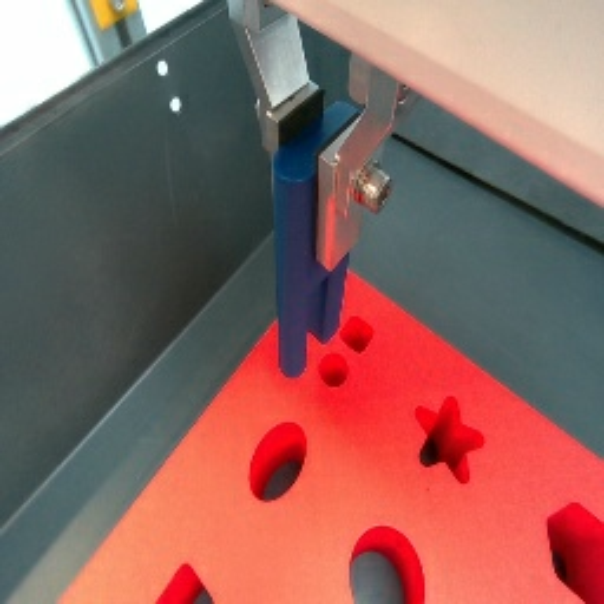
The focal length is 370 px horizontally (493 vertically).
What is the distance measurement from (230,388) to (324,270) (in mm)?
99

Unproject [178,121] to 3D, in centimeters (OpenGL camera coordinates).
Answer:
(-8.3, 9.6, -26.0)

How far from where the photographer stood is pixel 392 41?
0.238ft

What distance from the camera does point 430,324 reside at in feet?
0.968

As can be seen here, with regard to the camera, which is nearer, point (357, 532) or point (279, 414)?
point (357, 532)

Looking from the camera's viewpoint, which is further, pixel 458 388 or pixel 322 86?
pixel 322 86

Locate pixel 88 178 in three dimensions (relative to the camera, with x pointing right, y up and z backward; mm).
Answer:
(-129, 58, -228)

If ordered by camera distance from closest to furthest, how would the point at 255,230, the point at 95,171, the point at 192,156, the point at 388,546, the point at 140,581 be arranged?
1. the point at 140,581
2. the point at 388,546
3. the point at 95,171
4. the point at 192,156
5. the point at 255,230

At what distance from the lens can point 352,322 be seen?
24.5 cm

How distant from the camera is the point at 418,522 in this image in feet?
0.600

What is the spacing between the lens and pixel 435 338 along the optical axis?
23.2 cm

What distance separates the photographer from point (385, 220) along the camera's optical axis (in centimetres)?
35.1

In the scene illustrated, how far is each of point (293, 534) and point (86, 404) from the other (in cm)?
16.9

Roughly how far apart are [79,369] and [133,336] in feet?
0.128

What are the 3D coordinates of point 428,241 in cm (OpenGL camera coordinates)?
(12.2, 4.1, -33.6)

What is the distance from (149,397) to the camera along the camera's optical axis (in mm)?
277

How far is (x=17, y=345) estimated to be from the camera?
0.724 ft

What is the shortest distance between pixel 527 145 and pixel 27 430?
0.287 meters

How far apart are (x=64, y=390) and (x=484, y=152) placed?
391mm

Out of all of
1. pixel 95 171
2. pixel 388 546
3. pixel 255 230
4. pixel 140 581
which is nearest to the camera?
pixel 140 581

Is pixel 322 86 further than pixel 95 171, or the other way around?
pixel 322 86

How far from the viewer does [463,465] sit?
0.655ft

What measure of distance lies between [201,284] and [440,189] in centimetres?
24.3
